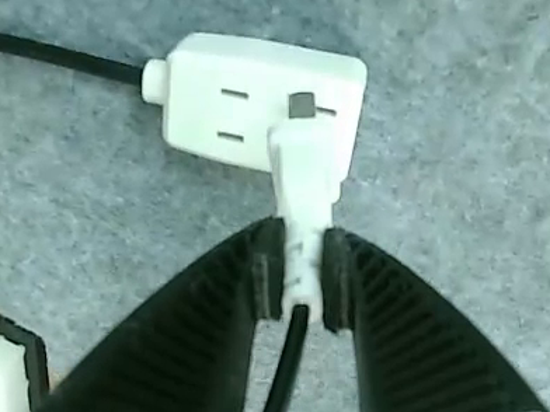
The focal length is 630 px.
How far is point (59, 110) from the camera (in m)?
0.17
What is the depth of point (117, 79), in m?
0.17
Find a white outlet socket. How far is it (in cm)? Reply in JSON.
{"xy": [223, 88], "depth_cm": 15.3}
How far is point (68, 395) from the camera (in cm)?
7.9
